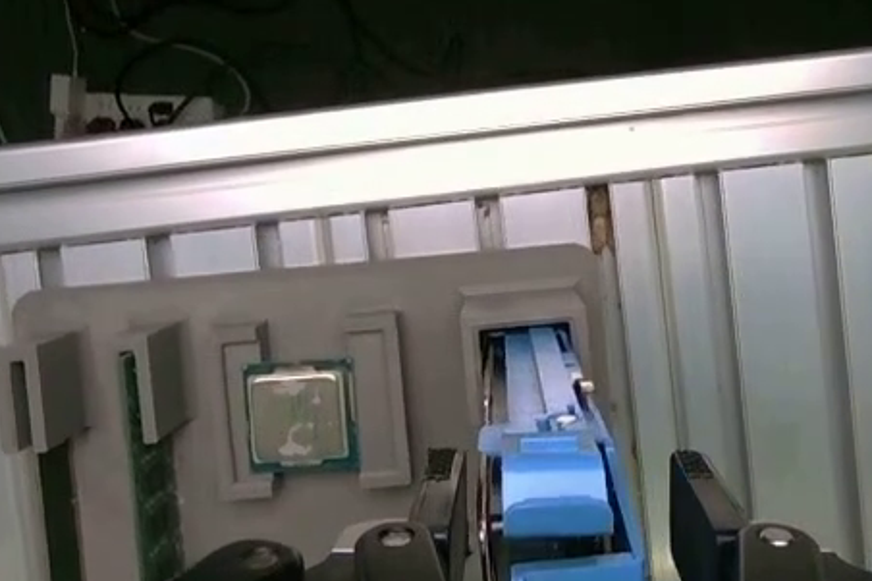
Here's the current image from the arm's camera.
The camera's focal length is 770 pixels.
Query: To grasp the square metal-capped chip, what opening width is needed in inches? Answer in a sentence.
Result: To grasp the square metal-capped chip, the gripper must open about 1.4 inches.
Query: What's the z-distance of the square metal-capped chip from the camera in inches? Answer in a sentence.
Result: The estimated depth of the square metal-capped chip from the camera is 10.0 inches.
